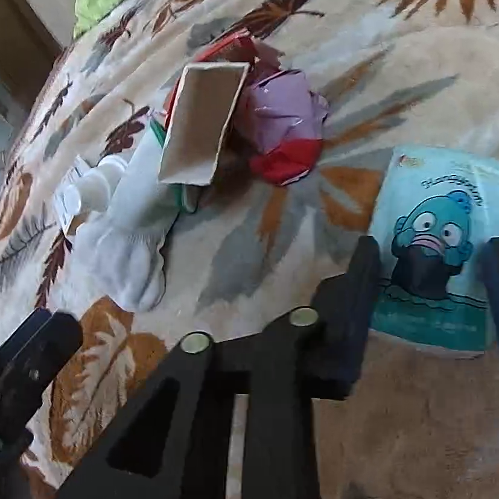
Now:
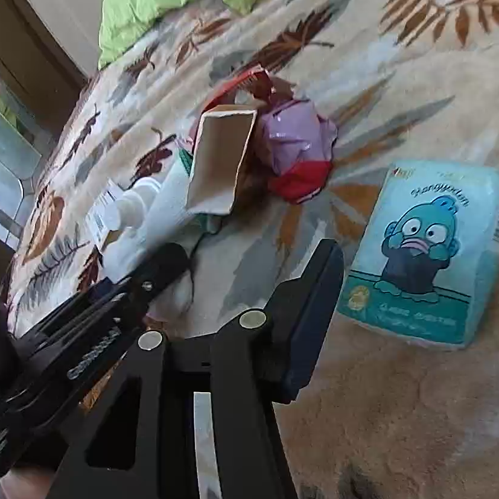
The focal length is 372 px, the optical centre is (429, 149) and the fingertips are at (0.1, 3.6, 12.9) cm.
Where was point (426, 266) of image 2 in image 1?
[439, 269]
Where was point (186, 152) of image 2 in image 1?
[159, 125]
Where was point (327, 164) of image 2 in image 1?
[318, 143]
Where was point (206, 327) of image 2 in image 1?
[190, 323]
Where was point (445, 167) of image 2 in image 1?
[458, 156]
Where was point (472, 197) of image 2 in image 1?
[488, 195]
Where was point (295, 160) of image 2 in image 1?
[283, 137]
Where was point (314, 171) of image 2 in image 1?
[302, 150]
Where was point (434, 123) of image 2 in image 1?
[437, 102]
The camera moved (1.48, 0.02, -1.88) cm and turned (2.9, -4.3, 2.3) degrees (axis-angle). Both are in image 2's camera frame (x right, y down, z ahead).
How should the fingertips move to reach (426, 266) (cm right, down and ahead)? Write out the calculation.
Match in image 1: (439, 269)
Lens distortion: small
Without the rotation = (439, 269) rotated by (-2.9, 4.3, -2.3) degrees = (473, 290)
Parallax in x = 473 − 426 = 47 px
Pixels from centre = 473 − 429 = 44 px
Depth = (focal length × move right − pixels from centre × move ahead) / parallax = (372 × 1.48 − 44 × (-1.88)) / 47 = (550.56 − (-82.72)) / 47 = 633.28 / 47 = 13.5 cm
Right of the camera ≈ -0.1 cm
Down from the camera ≈ 4.4 cm
Offset = (right, down, depth) − fingertips = (-0.1, 4.4, 13.5) − (0.1, 3.6, 12.9) = (-0.2, 0.8, 0.6) cm
Is that point where the fingertips would close? yes
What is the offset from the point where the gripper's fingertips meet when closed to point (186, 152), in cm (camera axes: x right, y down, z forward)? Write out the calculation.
Match in image 1: (159, 125)
Lens distortion: too large to triangulate
Estimated depth ≈ 18.0 cm
Right of the camera ≈ -13.9 cm
Down from the camera ≈ 0.2 cm
Offset = (right, down, depth) − fingertips = (-13.9, 0.2, 18.0) − (0.1, 3.6, 12.9) = (-14.0, -3.4, 5.1) cm
Is that point where the fingertips would close? no
